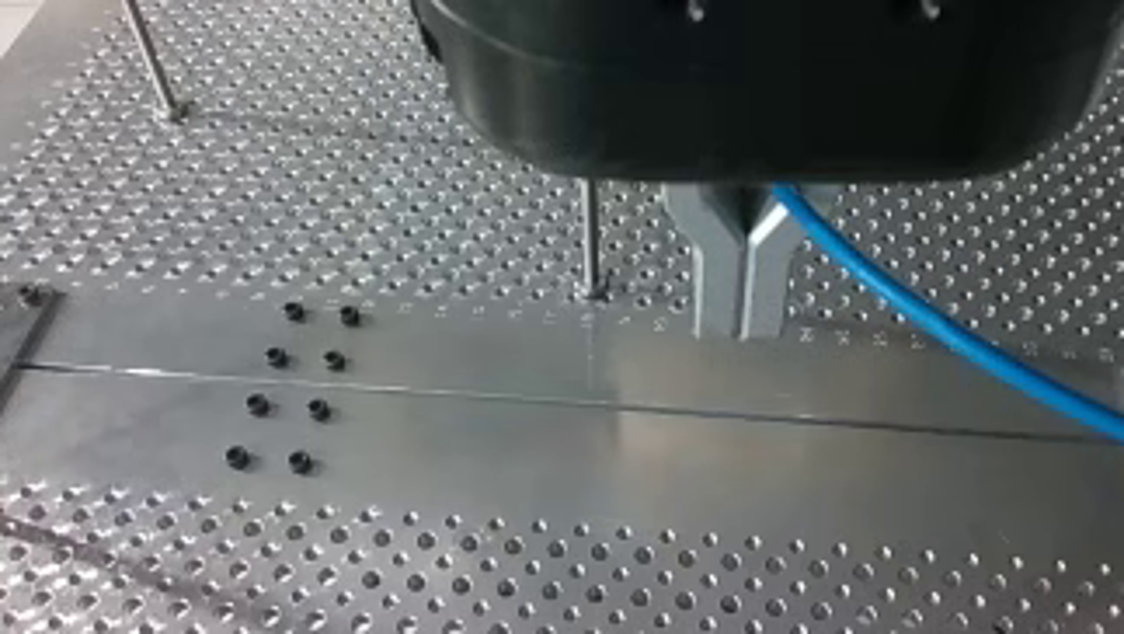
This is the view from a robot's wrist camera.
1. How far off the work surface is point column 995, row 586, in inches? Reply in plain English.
Its height is 0.0 inches.
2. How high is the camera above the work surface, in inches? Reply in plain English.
It's 18.1 inches up.
